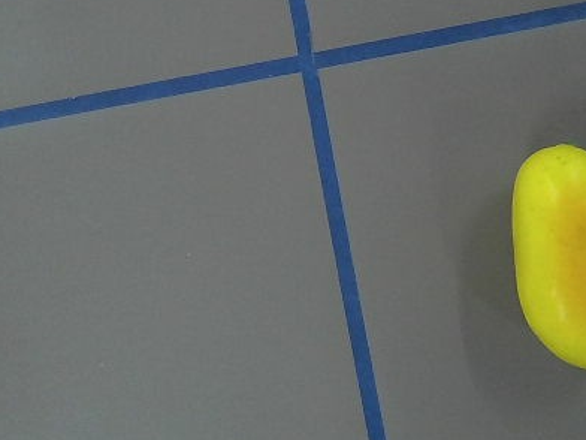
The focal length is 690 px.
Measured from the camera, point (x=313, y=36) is 407 mm away.
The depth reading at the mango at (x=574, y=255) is 362 mm.
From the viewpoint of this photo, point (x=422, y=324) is 416 mm away.
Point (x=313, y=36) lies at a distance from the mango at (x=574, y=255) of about 193 mm.
